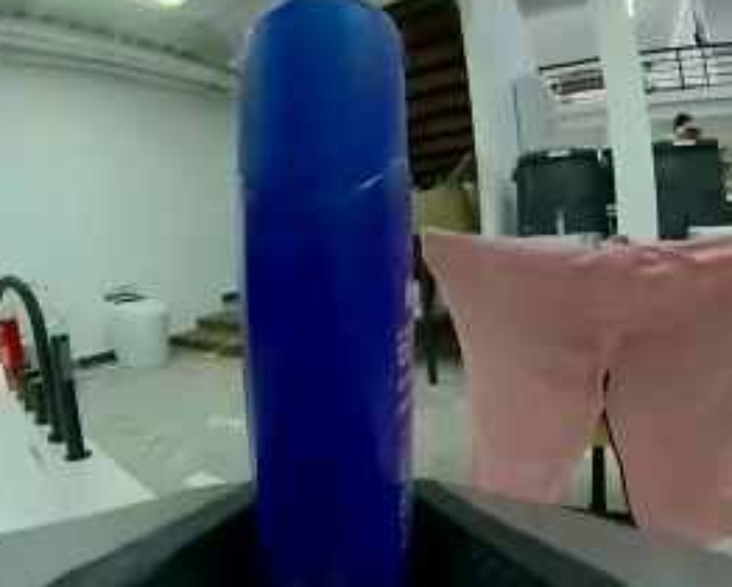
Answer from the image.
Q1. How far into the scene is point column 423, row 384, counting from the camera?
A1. 237.2cm

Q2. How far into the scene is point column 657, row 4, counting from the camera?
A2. 531.1cm

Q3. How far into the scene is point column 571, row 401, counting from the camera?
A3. 62.0cm

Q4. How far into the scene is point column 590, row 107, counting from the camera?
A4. 644.6cm

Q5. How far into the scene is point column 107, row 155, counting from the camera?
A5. 312.7cm

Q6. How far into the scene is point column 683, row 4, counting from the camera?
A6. 512.0cm

